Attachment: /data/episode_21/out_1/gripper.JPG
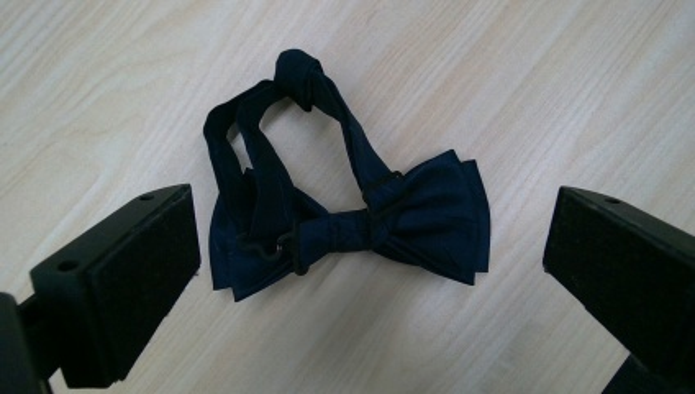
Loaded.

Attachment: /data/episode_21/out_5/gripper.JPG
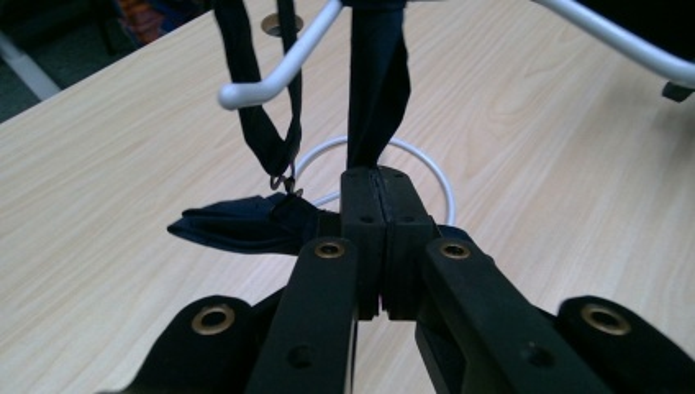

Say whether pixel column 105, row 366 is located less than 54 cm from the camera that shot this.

Yes.

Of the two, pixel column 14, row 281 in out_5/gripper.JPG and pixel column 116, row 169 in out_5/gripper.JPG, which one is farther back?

My answer is pixel column 116, row 169 in out_5/gripper.JPG.

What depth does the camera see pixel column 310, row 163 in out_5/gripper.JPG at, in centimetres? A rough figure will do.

The camera is 31 cm from pixel column 310, row 163 in out_5/gripper.JPG.

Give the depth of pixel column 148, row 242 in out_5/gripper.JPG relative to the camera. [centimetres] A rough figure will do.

That's 27 cm.

